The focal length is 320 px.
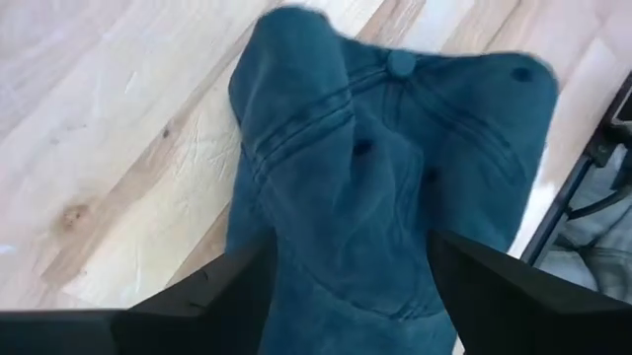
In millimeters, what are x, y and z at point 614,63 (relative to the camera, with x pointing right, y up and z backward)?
(253, 100, -270)

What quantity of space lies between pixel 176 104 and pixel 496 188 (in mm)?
157

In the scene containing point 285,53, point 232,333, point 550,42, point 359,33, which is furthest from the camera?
point 550,42

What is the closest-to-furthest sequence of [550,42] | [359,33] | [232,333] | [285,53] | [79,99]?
[232,333], [285,53], [79,99], [359,33], [550,42]

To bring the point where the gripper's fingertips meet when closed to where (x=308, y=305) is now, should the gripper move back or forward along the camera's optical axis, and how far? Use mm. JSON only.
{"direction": "forward", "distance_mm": 28}

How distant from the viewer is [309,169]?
123 mm

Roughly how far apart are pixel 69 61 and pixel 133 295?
0.117 metres

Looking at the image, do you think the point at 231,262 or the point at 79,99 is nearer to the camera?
the point at 231,262

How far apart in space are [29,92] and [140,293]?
0.108m

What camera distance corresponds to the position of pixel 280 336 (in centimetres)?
14.3

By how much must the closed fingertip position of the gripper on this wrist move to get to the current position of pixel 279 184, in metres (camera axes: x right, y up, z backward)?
(-0.025, 0.018, -0.017)

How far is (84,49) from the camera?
14.9cm

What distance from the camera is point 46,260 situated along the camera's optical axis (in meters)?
0.149

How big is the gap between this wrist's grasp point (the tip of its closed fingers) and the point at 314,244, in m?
0.022

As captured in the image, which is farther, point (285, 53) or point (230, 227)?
point (230, 227)

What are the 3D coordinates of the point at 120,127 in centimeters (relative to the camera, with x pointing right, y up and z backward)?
(-9.7, 2.6, -15.6)

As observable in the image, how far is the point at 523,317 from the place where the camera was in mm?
62

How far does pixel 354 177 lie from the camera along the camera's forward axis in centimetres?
12.9

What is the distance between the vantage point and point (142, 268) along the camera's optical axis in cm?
16.3

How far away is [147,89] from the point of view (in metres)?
0.159

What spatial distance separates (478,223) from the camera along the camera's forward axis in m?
0.133

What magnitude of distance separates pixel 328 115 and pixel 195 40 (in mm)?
93

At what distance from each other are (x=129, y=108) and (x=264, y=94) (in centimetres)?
7.8

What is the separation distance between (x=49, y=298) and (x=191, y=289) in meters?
0.137

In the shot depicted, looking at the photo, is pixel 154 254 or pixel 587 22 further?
pixel 587 22

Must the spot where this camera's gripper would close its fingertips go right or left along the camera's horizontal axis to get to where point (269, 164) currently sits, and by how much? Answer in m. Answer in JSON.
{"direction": "left", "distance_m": 0.030}

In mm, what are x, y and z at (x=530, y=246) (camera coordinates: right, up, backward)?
(166, -51, -249)
